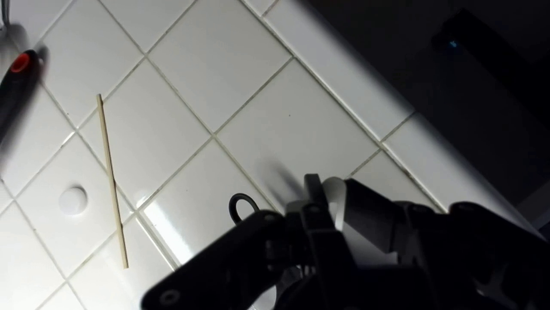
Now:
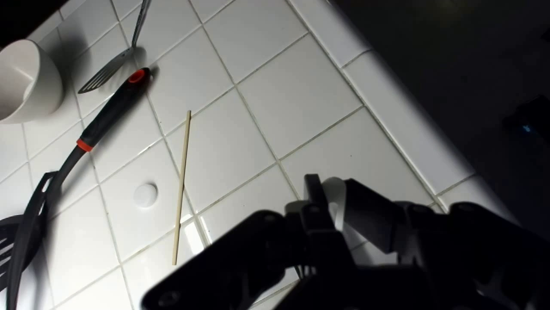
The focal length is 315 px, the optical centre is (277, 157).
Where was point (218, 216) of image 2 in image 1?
[163, 206]
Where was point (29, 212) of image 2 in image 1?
out of view
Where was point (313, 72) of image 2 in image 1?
[231, 26]
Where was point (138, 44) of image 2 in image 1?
[12, 20]
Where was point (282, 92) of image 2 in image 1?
[201, 55]
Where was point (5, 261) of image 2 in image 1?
out of view
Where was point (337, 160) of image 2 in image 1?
[276, 122]
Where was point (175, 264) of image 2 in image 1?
[127, 267]
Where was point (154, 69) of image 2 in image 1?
[42, 50]
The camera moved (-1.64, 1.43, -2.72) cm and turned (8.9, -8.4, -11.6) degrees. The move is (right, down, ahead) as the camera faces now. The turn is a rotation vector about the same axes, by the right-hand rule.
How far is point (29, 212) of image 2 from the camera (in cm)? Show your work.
In image 1: out of view, so can't triangulate
Depth by eye: about 41.1 cm
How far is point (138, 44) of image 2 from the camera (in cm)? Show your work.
In image 1: (12, 20)
Lens distortion: small
Corrected for the turn = (12, 20) rotated by (-8.9, 8.4, 11.6) degrees = (117, 46)
Shift in x = 117 - 138 = -21 px
Pixels from centre = 117 - 277 = -160 px
Depth = (focal length * move right - pixels from centre * move ahead) / shift = (315 * (-1.64) - (-160) * (-2.72)) / (-21) = (-516.6 - 435.2) / (-21) = -951.8 / (-21) = 45.3 cm
